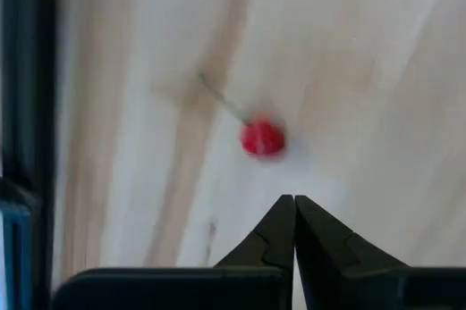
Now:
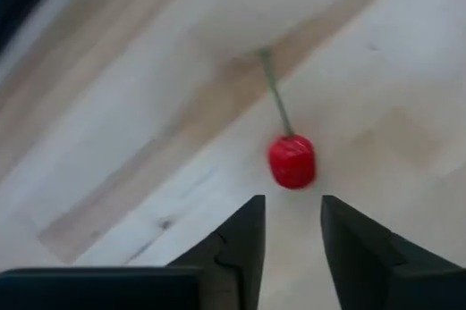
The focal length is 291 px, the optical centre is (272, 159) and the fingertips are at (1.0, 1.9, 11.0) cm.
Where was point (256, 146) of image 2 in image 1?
[234, 144]
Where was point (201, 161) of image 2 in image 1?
[209, 171]
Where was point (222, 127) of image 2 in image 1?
[205, 143]
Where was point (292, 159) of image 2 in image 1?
[260, 140]
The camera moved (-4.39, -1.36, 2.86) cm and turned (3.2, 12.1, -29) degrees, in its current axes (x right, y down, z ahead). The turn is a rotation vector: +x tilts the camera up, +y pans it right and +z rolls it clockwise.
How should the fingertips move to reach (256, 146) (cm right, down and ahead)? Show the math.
In image 1: (234, 144)
Lens distortion: small
With the camera's turn undone = (234, 144) rotated by (-3.2, -12.1, 29) degrees = (180, 126)
Disparity in x = 180 - 256 = -76 px
Pixels from centre = 180 - 272 = -92 px
Depth = (focal length * move right - pixels from centre * move ahead) / disparity = (291 * (-4.39) - (-92) * 2.86) / (-76) = (-1277.49 - (-263.12)) / (-76) = -1014.37 / (-76) = 13.3 cm
Right of the camera = (x - centre x) * depth / focal length = (256 - 272) * 13.3 / 291 = -0.7 cm
Down from the camera = (y - centre y) * depth / focal length = (146 - 159) * 13.3 / 291 = -0.6 cm
From the fingertips = (right, down, depth) - fingertips = (-0.7, -0.6, 13.3) - (1.0, 1.9, 11.0) = (-1.7, -2.5, 2.3) cm
Between the fingers? no
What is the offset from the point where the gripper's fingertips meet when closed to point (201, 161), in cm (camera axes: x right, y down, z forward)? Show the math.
In image 1: (209, 171)
Lens distortion: small
With the camera's turn undone = (209, 171) rotated by (-3.2, -12.1, 29) degrees = (141, 138)
Disparity in x = 141 - 201 = -60 px
Pixels from centre = 141 - 272 = -131 px
Depth = (focal length * move right - pixels from centre * move ahead) / disparity = (291 * (-4.39) - (-131) * 2.86) / (-60) = (-1277.49 - (-374.66)) / (-60) = -902.83 / (-60) = 15.0 cm
Right of the camera = (x - centre x) * depth / focal length = (201 - 272) * 15.0 / 291 = -3.7 cm
Down from the camera = (y - centre y) * depth / focal length = (161 - 159) * 15.0 / 291 = 0.1 cm
From the fingertips = (right, down, depth) - fingertips = (-3.7, 0.1, 15.0) - (1.0, 1.9, 11.0) = (-4.7, -1.8, 4.0) cm
Between the fingers? no
